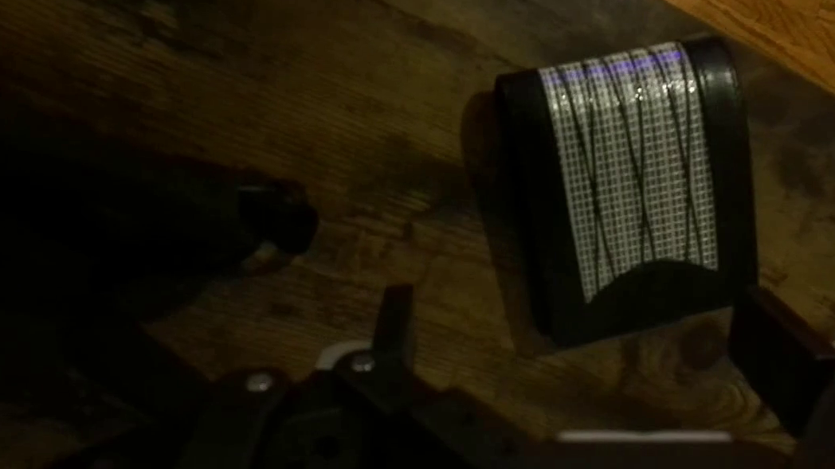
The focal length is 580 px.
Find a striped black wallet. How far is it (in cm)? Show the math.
Location: (625, 122)
Endpoints: (607, 56), (660, 324)
Size in the image = sqrt((660 - 607)**2 + (324 - 56)**2) = 273 px
True size ~ 11.4 cm
Depth = focal length * true size / size in the image = 580 * 11.4 / 273 = 24.2 cm
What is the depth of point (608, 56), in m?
0.228
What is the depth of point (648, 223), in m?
0.237
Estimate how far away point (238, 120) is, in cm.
22.2
